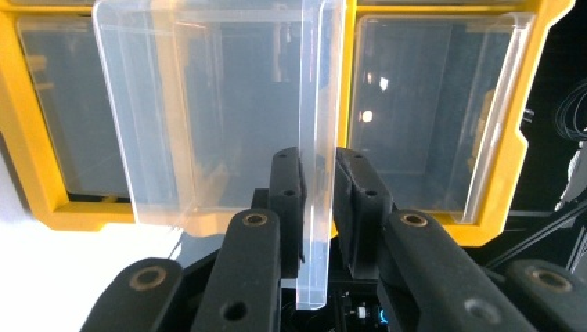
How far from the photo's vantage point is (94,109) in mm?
184

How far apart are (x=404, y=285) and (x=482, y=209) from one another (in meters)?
0.152

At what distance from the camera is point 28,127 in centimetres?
17.9

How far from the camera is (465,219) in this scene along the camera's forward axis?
19.5cm

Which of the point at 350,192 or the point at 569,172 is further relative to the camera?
the point at 569,172

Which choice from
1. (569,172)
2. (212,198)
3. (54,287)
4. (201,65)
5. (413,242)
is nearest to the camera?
(413,242)

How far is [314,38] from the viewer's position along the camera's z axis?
0.275 ft

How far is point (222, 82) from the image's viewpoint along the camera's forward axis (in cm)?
16.9

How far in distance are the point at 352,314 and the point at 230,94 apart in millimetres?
1183

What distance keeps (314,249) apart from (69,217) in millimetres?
184

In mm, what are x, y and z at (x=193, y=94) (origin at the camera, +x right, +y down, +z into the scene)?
(-56, -40, 168)

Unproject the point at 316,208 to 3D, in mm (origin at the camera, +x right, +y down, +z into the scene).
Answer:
(8, 14, 97)

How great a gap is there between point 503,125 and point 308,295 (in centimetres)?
14.7

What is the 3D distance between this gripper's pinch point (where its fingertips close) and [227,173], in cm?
8.8

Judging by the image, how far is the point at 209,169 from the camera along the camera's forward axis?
0.599 ft

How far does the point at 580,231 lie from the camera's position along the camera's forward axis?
4.708ft

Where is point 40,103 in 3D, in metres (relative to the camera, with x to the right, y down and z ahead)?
(-0.156, -0.039, 0.185)

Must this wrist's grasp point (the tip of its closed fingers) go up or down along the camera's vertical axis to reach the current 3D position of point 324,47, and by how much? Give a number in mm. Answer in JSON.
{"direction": "up", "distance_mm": 40}

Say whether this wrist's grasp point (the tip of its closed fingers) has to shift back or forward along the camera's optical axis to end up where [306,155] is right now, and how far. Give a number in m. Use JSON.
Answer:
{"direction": "back", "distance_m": 0.018}

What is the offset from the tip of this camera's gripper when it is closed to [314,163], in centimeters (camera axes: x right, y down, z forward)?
(-0.2, -0.7, -1.8)

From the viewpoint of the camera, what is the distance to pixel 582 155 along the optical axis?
61.85 inches

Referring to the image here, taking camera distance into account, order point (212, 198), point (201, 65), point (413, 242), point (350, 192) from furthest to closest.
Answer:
point (212, 198)
point (201, 65)
point (350, 192)
point (413, 242)

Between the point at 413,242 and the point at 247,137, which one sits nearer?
the point at 413,242

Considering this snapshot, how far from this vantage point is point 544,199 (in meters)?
1.676

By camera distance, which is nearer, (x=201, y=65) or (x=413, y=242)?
(x=413, y=242)

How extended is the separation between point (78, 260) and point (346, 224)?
0.264 m

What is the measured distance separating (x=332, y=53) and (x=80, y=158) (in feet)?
0.624
